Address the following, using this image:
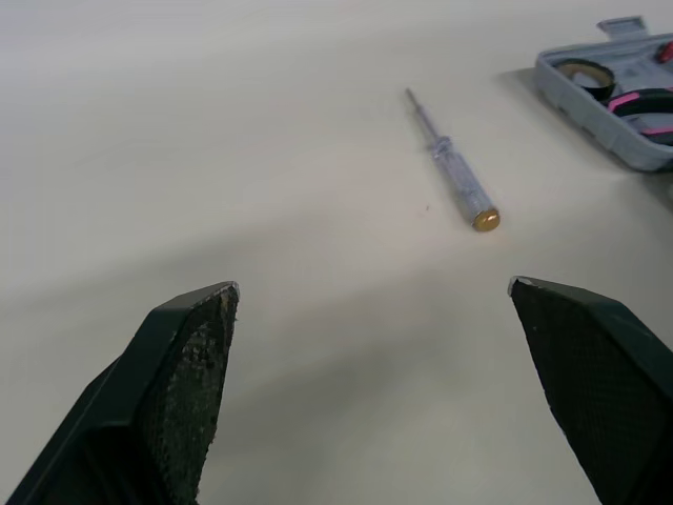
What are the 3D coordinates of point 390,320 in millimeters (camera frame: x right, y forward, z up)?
(21, 166, -27)

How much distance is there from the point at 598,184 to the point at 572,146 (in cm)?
3.4

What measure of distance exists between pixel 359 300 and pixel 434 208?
0.07 metres

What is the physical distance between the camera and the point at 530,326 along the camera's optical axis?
9.7 centimetres

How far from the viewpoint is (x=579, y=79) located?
0.28m

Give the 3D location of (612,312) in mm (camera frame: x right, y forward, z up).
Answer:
(49, 73, -11)

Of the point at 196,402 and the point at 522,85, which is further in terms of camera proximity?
the point at 522,85

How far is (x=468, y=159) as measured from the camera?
0.24 meters

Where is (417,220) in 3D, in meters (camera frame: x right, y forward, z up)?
(0.040, 0.208, 0.016)

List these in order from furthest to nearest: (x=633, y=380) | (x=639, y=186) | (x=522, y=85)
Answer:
1. (x=522, y=85)
2. (x=639, y=186)
3. (x=633, y=380)

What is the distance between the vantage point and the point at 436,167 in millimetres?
234

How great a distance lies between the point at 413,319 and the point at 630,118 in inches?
8.56

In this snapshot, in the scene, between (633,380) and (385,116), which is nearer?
(633,380)

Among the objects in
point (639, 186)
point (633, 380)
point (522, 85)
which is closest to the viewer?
point (633, 380)

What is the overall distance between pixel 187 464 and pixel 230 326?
3.6cm

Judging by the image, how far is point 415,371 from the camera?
15.0cm

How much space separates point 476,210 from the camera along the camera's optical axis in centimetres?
21.2

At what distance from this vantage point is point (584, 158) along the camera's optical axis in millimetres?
245

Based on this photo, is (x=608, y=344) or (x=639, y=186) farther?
(x=639, y=186)

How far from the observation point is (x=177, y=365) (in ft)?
0.22

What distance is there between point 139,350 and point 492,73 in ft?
1.04

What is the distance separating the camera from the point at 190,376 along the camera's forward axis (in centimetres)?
7.1

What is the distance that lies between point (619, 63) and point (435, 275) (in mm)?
254
